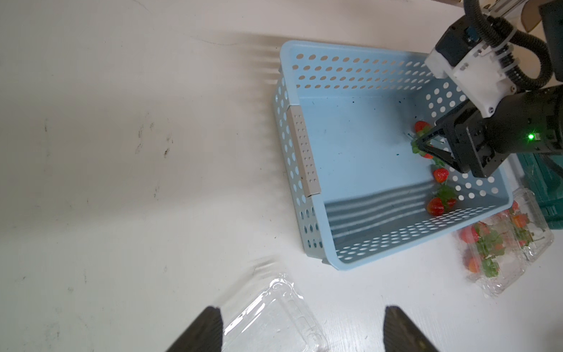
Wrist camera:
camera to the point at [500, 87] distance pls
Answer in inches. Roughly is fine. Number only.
9
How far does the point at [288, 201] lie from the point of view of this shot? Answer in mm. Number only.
285
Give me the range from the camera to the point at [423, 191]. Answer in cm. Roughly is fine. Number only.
35
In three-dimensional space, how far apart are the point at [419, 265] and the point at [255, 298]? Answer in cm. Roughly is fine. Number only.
23
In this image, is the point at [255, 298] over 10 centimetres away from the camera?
yes
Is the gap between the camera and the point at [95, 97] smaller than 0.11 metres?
no
